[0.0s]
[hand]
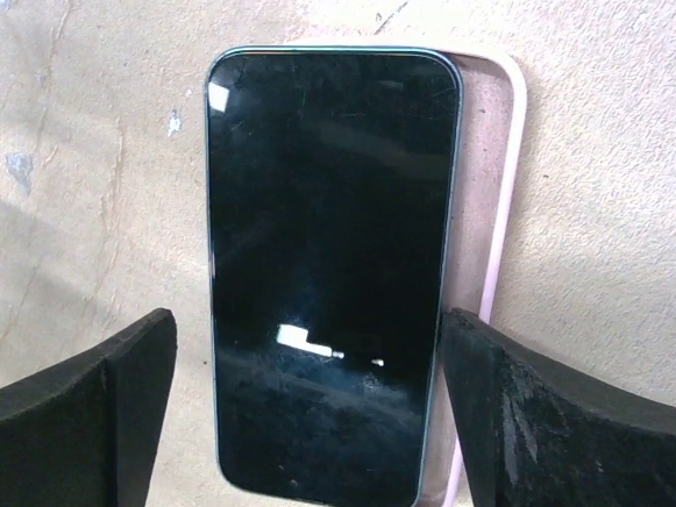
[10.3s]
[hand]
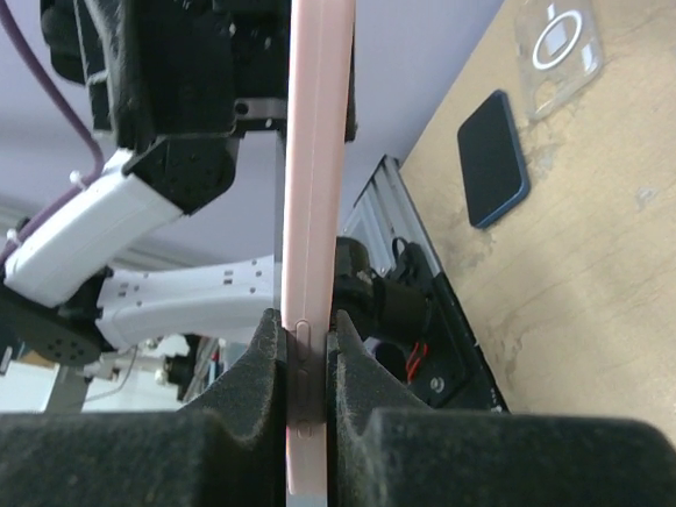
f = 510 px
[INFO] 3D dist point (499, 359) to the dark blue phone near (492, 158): 19.9 centimetres
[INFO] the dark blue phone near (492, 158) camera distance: 50.7 centimetres
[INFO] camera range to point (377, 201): 73.4 centimetres
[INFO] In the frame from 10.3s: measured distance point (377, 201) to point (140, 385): 207.2 centimetres
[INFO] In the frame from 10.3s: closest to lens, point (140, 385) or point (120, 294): point (120, 294)
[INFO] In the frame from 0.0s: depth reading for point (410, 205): 14.0 centimetres
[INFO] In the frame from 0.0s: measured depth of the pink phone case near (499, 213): 14.5 centimetres
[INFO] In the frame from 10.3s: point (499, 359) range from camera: 43.2 centimetres
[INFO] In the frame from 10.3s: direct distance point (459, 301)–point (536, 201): 12.4 centimetres
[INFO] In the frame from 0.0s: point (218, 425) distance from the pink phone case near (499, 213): 11.7 centimetres
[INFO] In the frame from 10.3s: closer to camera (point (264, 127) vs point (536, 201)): point (264, 127)
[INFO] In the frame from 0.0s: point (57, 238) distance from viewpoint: 21.1 centimetres
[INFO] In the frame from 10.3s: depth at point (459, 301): 50.9 centimetres
